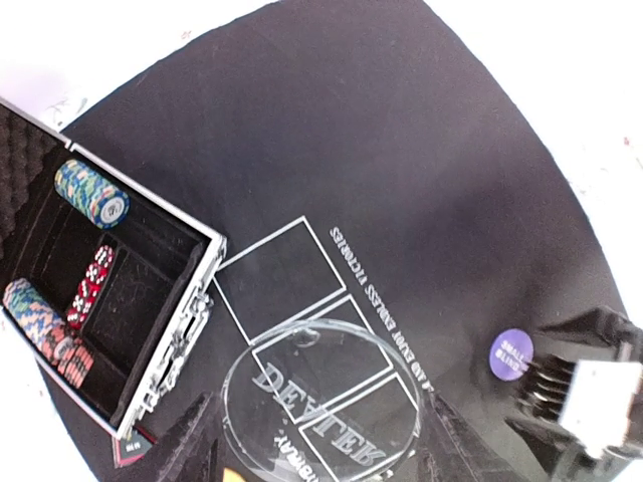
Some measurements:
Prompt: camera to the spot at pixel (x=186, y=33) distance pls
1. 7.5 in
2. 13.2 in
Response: 2

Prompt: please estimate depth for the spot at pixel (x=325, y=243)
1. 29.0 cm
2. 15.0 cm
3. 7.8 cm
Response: 1

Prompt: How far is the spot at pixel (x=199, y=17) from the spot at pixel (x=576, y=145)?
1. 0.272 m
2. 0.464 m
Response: 2

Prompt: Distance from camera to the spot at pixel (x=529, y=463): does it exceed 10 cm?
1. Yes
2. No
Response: 1

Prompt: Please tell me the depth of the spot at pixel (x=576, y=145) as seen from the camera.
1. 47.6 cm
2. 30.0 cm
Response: 2

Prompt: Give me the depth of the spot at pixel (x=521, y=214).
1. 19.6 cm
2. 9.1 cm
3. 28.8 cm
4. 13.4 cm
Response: 3

